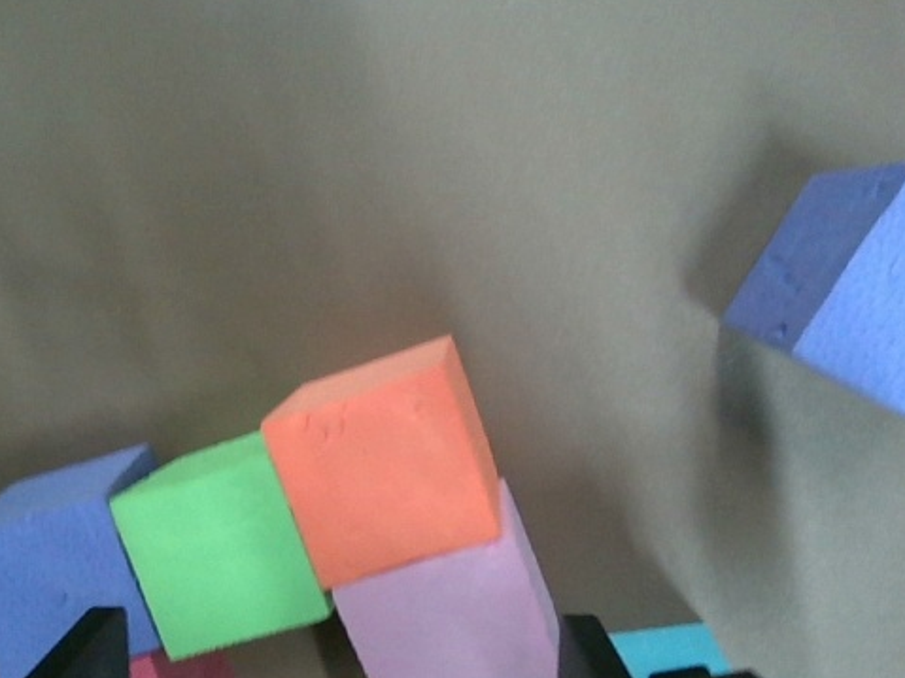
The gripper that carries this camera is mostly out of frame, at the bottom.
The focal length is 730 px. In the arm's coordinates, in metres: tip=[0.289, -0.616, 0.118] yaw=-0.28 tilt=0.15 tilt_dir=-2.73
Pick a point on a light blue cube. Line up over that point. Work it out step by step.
Light blue cube: pixel (870, 282)
Where the gripper would land: (383, 531)
Offset right in the image: about 0.136 m
Offset up in the image: about 0.077 m
Image right, in the arm's axes = (cos(yaw), sin(yaw)) = (cos(-0.28), sin(-0.28)) = (0.961, -0.276)
Image up, in the arm's axes = (-sin(yaw), cos(yaw)) = (0.276, 0.961)
Move = offset right * image right + offset up * image up = 0.136 * (0.961, -0.276) + 0.077 * (0.276, 0.961) = (0.152, 0.036) m
Target = tip + move = (0.289, -0.616) + (0.152, 0.036) = (0.441, -0.580) m
Length of the move = sqrt(0.152^2 + 0.036^2) = 0.156 m
Lined up to begin with (within 0.02 m)? 0.156 >= 0.02, so no
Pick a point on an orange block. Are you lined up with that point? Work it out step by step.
Orange block: pixel (378, 446)
Where the gripper would land: (383, 531)
Offset right in the image: about -0.001 m
Offset up in the image: about 0.028 m
Image right, in the arm's axes = (cos(yaw), sin(yaw)) = (cos(-0.28), sin(-0.28)) = (0.961, -0.276)
Image up, in the arm's axes = (-sin(yaw), cos(yaw)) = (0.276, 0.961)
Move = offset right * image right + offset up * image up = -0.001 * (0.961, -0.276) + 0.028 * (0.276, 0.961) = (0.007, 0.027) m
Target = tip + move = (0.289, -0.616) + (0.007, 0.027) = (0.296, -0.589) m
Length of the move = sqrt(0.007^2 + 0.027^2) = 0.028 m
Lined up (within 0.02 m)? 0.028 >= 0.02, so no
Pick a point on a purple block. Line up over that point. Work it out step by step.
Purple block: pixel (454, 631)
Where the gripper would land: (383, 531)
Offset right in the image: about 0.022 m
Offset up in the image: about -0.034 m
Image right, in the arm's axes = (cos(yaw), sin(yaw)) = (cos(-0.28), sin(-0.28)) = (0.961, -0.276)
Image up, in the arm's axes = (-sin(yaw), cos(yaw)) = (0.276, 0.961)
Move = offset right * image right + offset up * image up = 0.022 * (0.961, -0.276) + (-0.034) * (0.276, 0.961) = (0.012, -0.039) m
Target = tip + move = (0.289, -0.616) + (0.012, -0.039) = (0.301, -0.655) m
Length of the move = sqrt(0.012^2 + (-0.039)^2) = 0.041 m
Lined up to begin with (within 0.02 m)? 0.041 >= 0.02, so no
